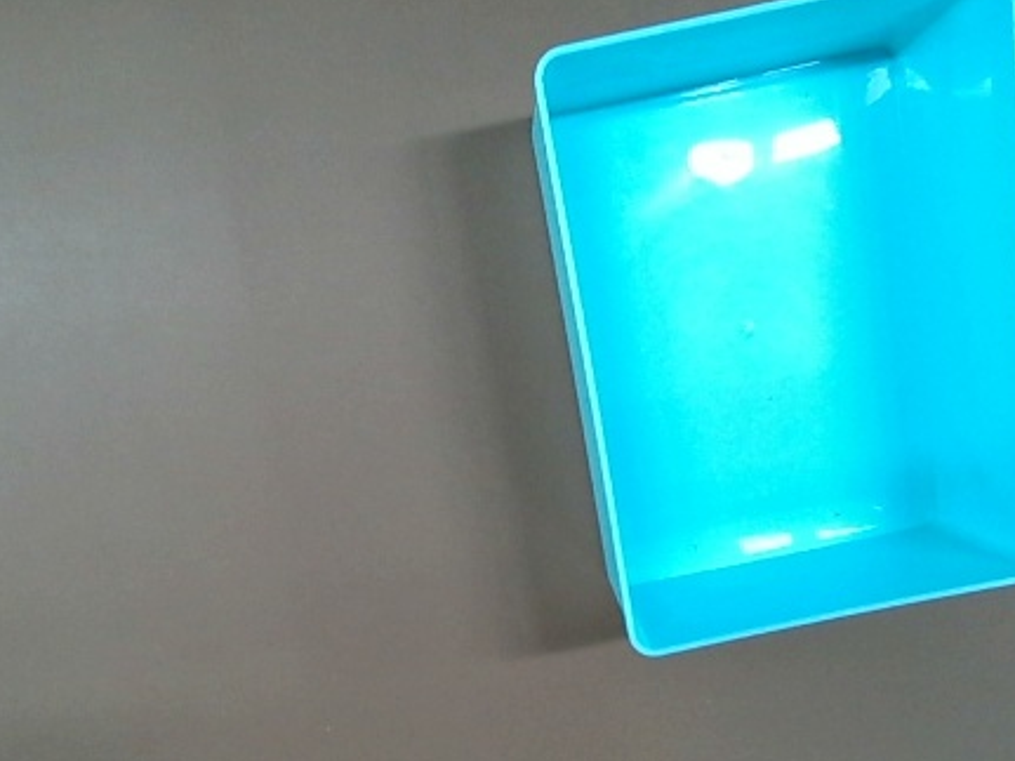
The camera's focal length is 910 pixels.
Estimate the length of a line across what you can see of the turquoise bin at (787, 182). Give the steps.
Actual size ~ 32.9 cm
Edge pixels: (766, 5), (870, 609)
Size in pixels = sqrt((870 - 766)**2 + (609 - 5)**2) = 613 px
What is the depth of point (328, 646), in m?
0.614
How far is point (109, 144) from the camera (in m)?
0.548
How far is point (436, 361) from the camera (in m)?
0.579
